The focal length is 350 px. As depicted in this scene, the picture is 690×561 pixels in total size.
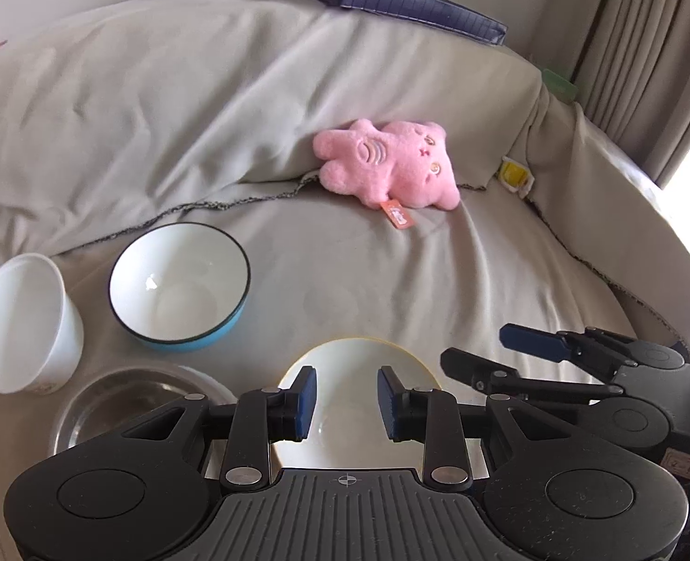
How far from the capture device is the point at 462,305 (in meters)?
0.439

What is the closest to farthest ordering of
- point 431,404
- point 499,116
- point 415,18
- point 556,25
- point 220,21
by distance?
point 431,404, point 220,21, point 415,18, point 499,116, point 556,25

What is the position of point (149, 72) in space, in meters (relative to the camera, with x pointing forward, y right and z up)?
(0.309, -0.230, 0.246)

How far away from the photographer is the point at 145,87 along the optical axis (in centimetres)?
31.9

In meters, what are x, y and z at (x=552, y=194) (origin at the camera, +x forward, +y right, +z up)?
(0.643, 0.446, 0.187)

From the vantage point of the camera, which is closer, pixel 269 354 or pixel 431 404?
pixel 431 404

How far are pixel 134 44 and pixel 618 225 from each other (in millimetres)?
838

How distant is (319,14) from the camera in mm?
360

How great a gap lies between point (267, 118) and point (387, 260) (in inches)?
9.89

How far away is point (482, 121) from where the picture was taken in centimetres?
62.1

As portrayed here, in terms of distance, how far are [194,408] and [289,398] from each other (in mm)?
30

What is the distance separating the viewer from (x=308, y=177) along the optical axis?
0.507m

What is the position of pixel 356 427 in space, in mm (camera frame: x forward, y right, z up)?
(320, 11, -143)

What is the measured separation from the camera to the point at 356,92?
0.474m

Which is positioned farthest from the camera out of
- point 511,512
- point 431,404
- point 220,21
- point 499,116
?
point 499,116

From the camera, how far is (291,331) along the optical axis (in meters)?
0.368

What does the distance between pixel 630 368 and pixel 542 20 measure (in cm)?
112.5

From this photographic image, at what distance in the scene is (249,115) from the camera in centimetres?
41.2

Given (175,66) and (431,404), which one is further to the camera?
(175,66)

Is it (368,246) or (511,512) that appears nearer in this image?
(511,512)

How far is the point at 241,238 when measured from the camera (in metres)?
0.430

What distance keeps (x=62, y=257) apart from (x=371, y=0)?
531 millimetres

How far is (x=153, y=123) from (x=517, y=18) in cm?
99.7
